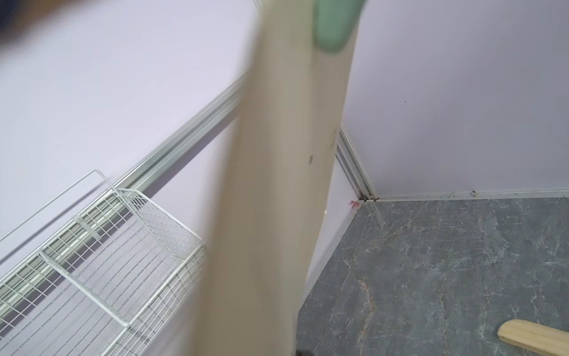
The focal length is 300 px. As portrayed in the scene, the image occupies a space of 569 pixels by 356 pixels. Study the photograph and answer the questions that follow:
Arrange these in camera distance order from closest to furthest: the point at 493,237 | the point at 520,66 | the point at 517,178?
the point at 520,66
the point at 493,237
the point at 517,178

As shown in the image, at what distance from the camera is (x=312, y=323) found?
0.552 metres

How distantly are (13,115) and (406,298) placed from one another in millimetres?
608

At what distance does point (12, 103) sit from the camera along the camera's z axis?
379 millimetres

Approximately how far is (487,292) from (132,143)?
56.6 cm

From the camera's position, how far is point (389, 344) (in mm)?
441

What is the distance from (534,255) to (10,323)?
702 millimetres

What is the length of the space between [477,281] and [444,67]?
1.083 ft

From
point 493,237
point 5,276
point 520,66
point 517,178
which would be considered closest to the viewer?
point 5,276

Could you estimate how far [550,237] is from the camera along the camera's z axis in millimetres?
434

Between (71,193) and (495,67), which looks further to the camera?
(495,67)

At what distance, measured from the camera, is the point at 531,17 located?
0.415m

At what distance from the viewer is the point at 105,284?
0.422 metres

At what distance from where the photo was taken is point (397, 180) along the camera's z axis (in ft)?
2.317

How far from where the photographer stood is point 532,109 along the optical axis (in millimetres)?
474

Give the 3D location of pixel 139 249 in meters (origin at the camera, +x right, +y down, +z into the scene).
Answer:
(-0.224, 0.105, 0.459)

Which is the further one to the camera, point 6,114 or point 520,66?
point 520,66

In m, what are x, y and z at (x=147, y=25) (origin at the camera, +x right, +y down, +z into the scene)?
(-0.215, -0.224, 0.491)

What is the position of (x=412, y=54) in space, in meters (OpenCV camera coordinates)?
(0.225, -0.200, 0.535)

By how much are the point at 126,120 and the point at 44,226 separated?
0.565 feet

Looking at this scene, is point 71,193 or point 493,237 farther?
point 493,237

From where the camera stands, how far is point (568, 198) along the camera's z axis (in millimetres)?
465

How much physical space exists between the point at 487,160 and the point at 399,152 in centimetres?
16.6
